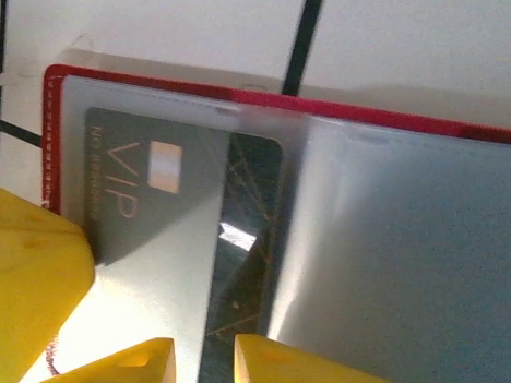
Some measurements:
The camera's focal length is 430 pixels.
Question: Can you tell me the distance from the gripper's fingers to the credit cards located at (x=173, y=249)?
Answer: roughly 1.0 in

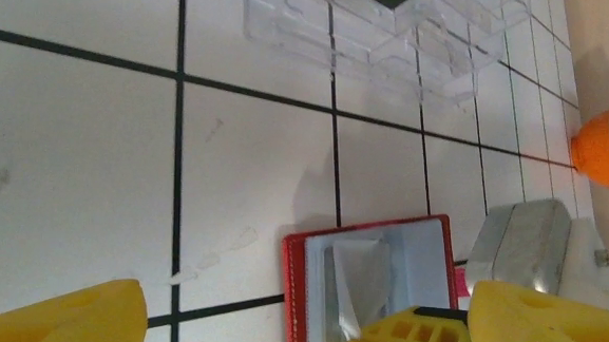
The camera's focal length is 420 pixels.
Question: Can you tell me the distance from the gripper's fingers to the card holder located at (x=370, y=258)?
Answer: roughly 5.8 in

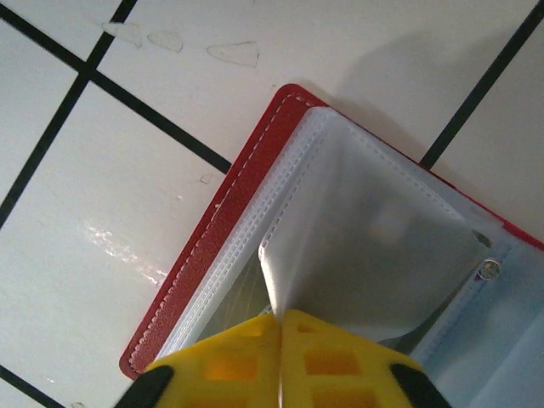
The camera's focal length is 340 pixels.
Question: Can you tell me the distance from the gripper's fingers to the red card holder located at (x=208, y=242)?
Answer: roughly 1.3 in

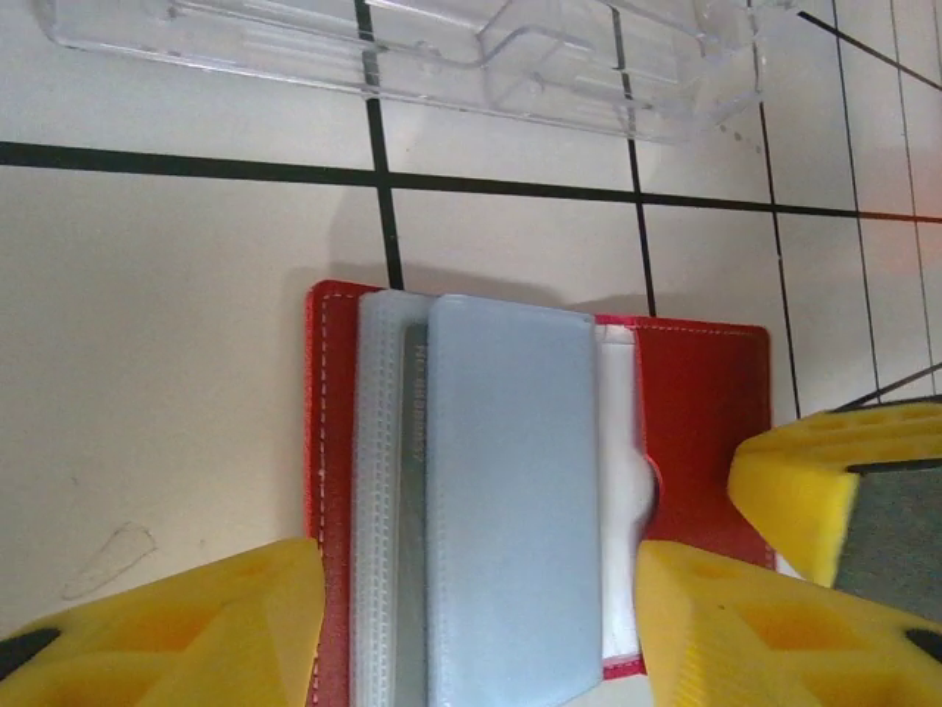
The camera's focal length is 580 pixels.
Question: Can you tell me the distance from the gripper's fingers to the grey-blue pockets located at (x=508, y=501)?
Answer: roughly 1.7 in

